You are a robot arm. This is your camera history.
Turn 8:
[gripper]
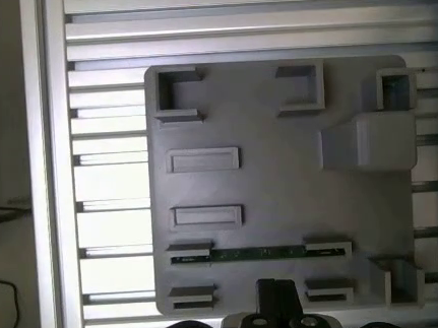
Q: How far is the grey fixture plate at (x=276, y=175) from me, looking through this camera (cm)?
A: 32.7 centimetres.
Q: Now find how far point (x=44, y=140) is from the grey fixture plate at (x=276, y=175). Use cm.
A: 19.9 centimetres.
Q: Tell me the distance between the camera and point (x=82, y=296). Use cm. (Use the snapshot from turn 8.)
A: 35.0 centimetres.
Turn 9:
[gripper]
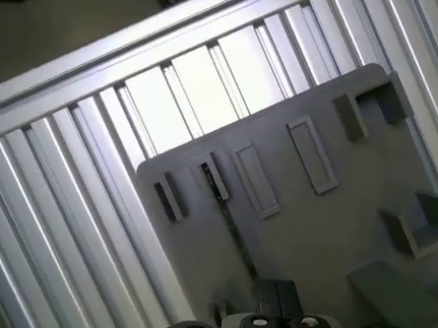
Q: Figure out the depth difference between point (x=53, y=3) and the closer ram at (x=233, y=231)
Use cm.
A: 86.9 centimetres.
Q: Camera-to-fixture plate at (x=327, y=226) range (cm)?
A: 30.5 centimetres.
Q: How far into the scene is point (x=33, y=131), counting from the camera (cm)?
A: 32.5 centimetres.
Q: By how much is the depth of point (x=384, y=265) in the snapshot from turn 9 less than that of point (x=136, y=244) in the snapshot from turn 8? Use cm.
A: 5.1 centimetres.
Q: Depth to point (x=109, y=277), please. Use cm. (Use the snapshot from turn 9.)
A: 32.0 centimetres.
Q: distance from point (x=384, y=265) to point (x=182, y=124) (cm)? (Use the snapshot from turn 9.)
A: 18.9 centimetres.
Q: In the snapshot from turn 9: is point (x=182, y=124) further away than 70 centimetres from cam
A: No.
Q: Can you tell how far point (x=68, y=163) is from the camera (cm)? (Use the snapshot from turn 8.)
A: 34.7 centimetres.
